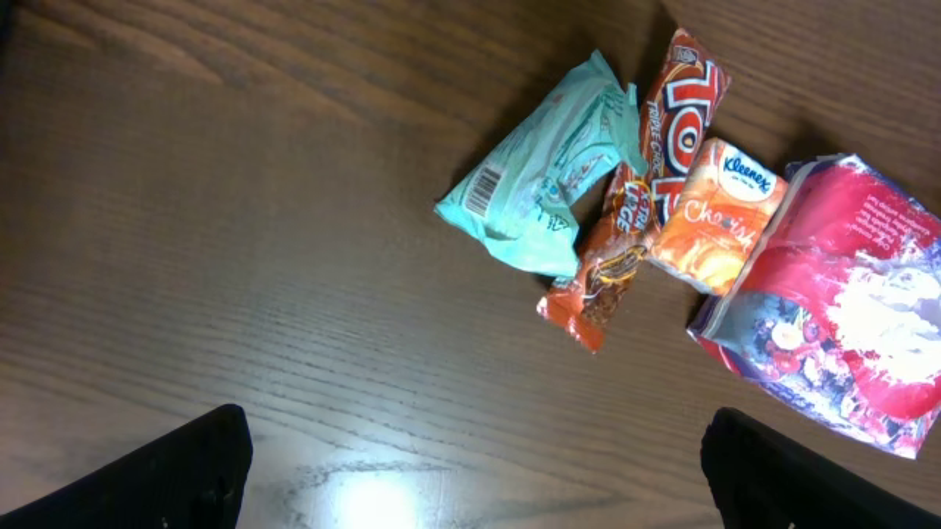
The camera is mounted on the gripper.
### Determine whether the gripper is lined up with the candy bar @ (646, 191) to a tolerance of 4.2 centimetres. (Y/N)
N

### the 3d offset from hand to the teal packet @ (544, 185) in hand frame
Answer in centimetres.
3.4 centimetres to the right, 0.6 centimetres up and 15.1 centimetres forward in the gripper frame.

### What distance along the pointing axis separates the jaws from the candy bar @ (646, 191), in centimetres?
It's 16.8 centimetres.

